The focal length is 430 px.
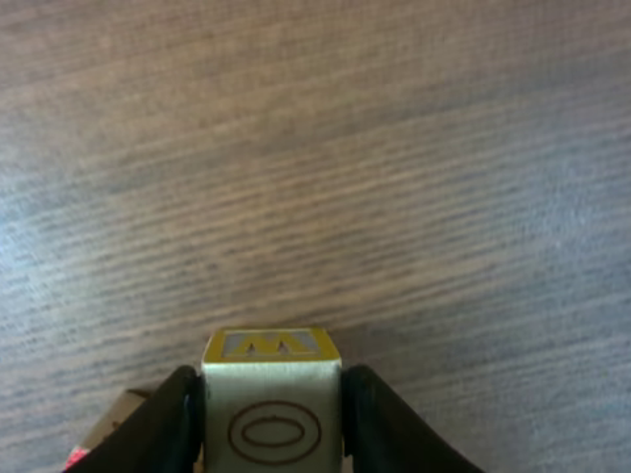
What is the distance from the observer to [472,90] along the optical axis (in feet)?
0.399

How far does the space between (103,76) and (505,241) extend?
0.120 metres

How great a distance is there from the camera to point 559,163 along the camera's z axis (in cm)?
12.5

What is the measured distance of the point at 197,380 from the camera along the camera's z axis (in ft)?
0.281

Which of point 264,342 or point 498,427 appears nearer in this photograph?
point 264,342

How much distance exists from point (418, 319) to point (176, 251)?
70mm

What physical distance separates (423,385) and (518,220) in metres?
0.053

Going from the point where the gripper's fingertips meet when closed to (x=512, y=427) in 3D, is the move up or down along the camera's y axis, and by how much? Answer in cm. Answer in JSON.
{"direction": "down", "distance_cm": 2.0}

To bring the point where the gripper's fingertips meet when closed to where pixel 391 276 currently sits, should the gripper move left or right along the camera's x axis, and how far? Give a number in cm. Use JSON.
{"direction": "right", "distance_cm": 3.0}

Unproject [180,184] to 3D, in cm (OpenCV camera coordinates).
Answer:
(-3.7, -1.4, 11.4)

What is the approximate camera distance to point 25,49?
10.9cm

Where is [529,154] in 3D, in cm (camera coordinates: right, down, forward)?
(5.9, -2.3, 12.4)

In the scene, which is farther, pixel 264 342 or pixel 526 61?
pixel 526 61

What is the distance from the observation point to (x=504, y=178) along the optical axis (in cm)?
12.3

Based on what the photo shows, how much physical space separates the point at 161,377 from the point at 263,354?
1.69 inches

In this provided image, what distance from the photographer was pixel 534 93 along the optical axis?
12.3cm

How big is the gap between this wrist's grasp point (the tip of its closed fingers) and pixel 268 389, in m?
0.012

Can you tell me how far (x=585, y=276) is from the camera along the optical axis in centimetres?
12.7

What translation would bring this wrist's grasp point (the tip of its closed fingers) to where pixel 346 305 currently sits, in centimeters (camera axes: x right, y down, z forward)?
(1.8, -1.5, 2.5)

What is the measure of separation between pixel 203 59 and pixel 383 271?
0.250 ft

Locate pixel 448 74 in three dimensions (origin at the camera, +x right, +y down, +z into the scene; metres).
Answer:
(0.036, -0.045, 0.121)

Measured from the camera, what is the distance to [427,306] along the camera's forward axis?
12.2 cm

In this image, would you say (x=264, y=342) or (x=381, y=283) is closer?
(x=264, y=342)

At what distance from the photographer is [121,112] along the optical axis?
11.2cm

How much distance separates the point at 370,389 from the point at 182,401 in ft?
0.114
